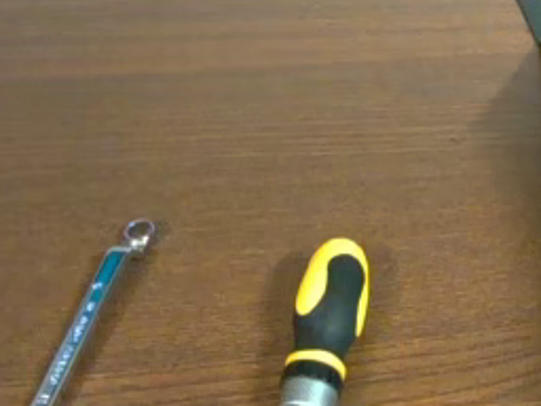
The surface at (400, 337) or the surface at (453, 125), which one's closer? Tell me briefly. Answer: That's the surface at (400, 337).
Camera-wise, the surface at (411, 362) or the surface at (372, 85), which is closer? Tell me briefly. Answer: The nearer one is the surface at (411, 362).
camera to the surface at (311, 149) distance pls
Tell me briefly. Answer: 40.3 cm or so.
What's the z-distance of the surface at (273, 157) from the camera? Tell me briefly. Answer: That's 40.2 cm.
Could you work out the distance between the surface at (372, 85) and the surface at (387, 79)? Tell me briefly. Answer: My estimate is 1.3 cm.
